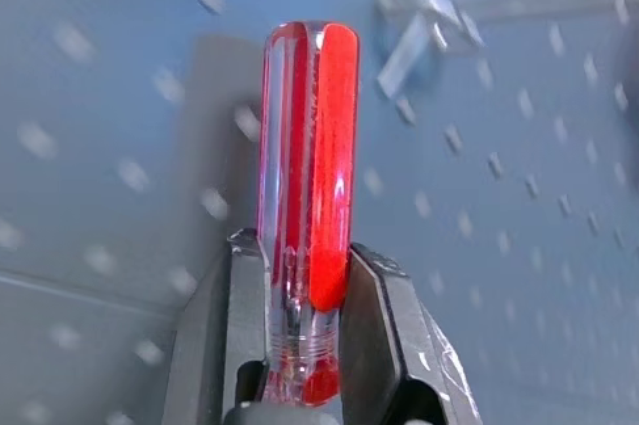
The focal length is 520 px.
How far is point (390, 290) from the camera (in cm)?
9.7
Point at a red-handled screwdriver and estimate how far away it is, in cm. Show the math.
Location: (301, 175)
Opposite edges: (259, 210), (351, 215)
Apparent span = sqrt((351 - 259)^2 + (215 - 210)^2) = 92 px
Actual span ≈ 2.0 cm
Depth = focal length * actual span / apparent span = 520 * 2.0 / 92 = 11.3 cm
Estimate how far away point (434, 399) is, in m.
0.077
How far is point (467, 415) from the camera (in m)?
0.074
